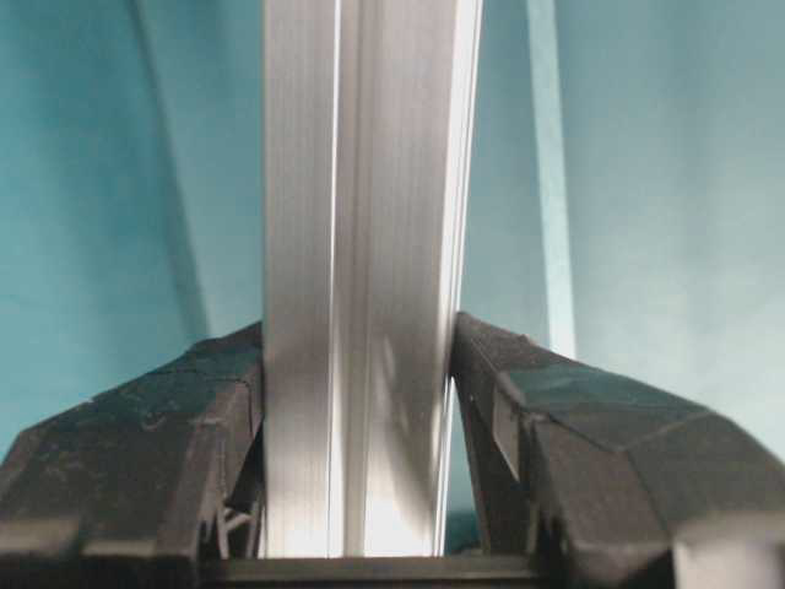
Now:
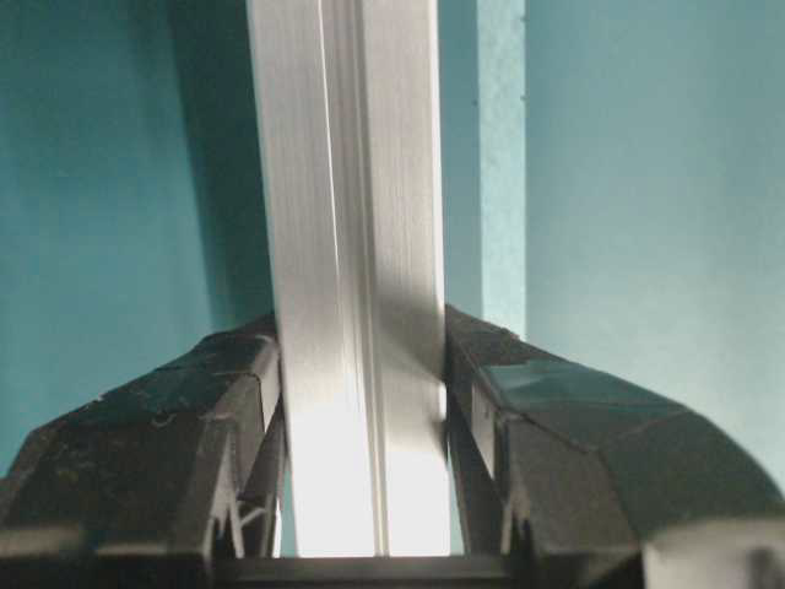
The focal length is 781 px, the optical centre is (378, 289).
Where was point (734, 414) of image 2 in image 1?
[698, 236]
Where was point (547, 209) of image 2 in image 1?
[580, 120]
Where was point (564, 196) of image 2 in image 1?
[589, 112]
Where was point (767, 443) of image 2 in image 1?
[720, 253]
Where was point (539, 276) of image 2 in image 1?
[578, 159]
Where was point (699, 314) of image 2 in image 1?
[672, 176]
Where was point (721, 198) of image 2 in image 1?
[677, 107]
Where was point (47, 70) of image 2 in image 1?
hidden
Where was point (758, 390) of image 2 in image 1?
[711, 220]
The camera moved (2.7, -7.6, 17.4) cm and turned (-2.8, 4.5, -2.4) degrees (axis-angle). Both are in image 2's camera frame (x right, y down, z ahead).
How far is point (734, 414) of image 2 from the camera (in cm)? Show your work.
Match in image 1: (698, 236)
Lens distortion: small
Without the rotation = (698, 236) rotated by (2.8, -4.5, 2.4) degrees = (632, 211)
Shift in y = 211 - 414 = -203 px
Pixels from centre = 211 - 289 = -78 px
Depth = (focal length × move down - pixels from centre × move ahead) / shift = (781 × (-7.6) - (-78) × 17.4) / (-203) = (-5935.6 - (-1357.2)) / (-203) = -4578.4 / (-203) = 22.6 cm
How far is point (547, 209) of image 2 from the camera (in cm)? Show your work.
Match in image 1: (580, 120)
Lens distortion: small
Without the rotation = (580, 120) rotated by (2.8, -4.5, 2.4) degrees = (525, 90)
Shift in y = 90 - 209 = -119 px
Pixels from centre = 90 - 289 = -199 px
Depth = (focal length × move down - pixels from centre × move ahead) / shift = (781 × (-7.6) - (-199) × 17.4) / (-119) = (-5935.6 - (-3462.6)) / (-119) = -2473 / (-119) = 20.8 cm
